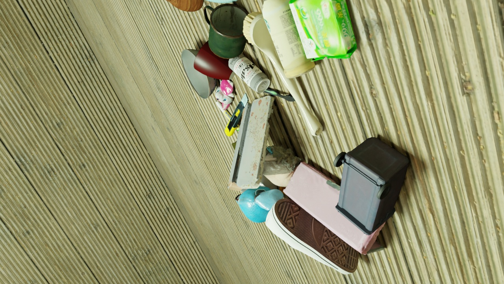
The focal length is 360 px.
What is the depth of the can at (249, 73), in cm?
81.9
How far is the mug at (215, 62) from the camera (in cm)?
87.8
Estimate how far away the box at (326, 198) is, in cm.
80.2
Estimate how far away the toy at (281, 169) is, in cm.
90.2
